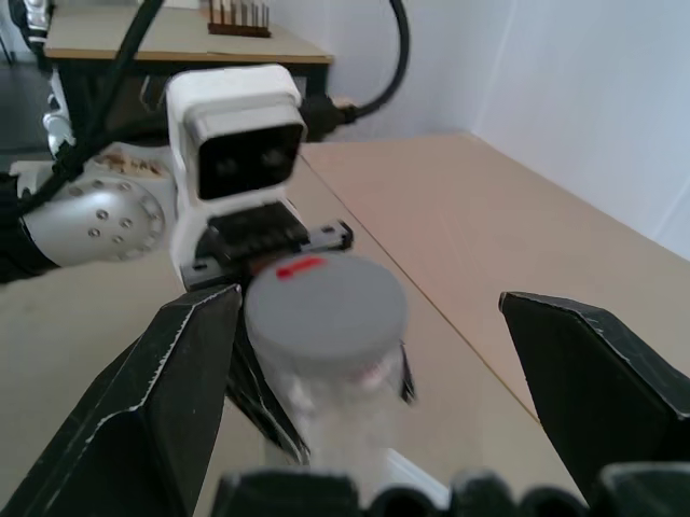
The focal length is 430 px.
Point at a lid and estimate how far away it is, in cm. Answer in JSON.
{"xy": [325, 312], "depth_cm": 12.5}
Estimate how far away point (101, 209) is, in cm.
22.1
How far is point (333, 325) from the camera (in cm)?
12.0
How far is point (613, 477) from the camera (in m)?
0.050
